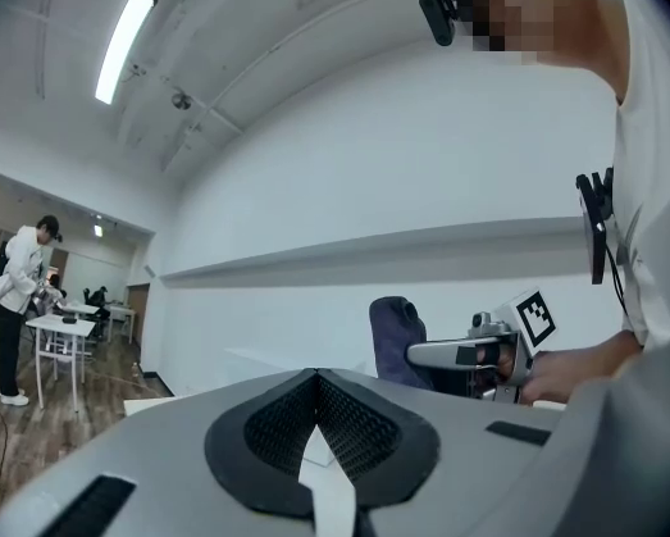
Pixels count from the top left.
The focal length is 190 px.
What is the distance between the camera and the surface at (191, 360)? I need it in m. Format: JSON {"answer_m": 1.47}
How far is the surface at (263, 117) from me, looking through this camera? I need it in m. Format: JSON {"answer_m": 1.66}
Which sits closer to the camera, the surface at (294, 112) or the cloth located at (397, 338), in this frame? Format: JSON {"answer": "cloth located at (397, 338)"}
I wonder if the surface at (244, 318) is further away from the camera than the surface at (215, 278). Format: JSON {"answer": false}
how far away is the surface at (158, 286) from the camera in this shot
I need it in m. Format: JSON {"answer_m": 2.19}
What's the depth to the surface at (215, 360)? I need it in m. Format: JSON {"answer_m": 1.28}
